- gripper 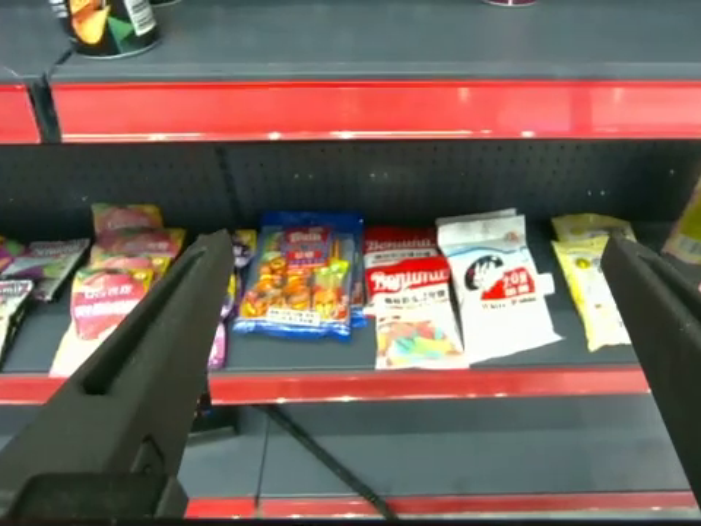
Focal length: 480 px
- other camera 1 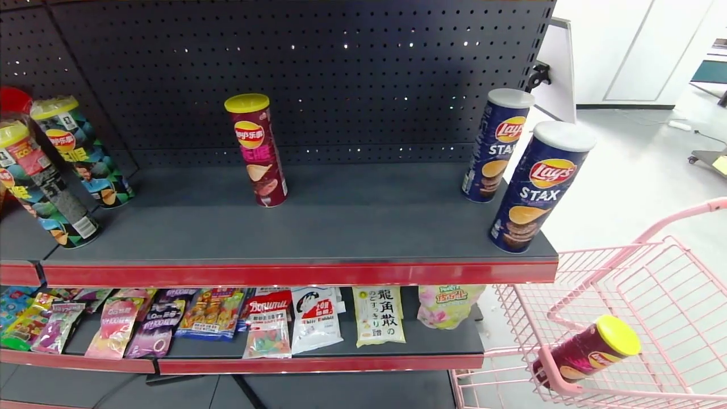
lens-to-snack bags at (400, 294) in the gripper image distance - 665 mm
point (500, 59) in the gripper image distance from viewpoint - 338 mm
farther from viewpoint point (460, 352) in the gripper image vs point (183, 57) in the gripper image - point (460, 352) in the gripper image
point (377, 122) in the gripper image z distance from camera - 339 mm
